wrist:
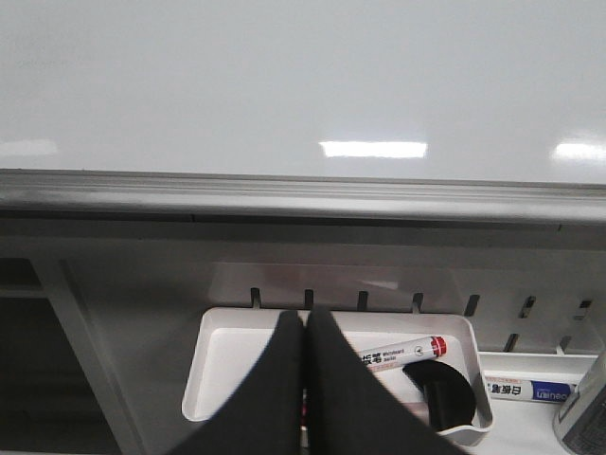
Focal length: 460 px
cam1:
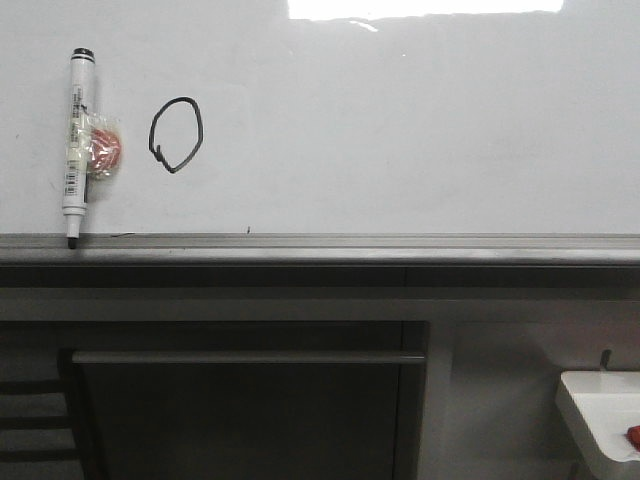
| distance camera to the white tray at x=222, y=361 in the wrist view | 34.9 centimetres |
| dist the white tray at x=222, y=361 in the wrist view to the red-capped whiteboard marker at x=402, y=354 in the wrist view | 13.6 centimetres |
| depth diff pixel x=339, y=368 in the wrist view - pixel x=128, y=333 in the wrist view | -29.7 centimetres |
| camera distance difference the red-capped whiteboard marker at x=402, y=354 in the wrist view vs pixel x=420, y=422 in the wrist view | 28.4 centimetres |
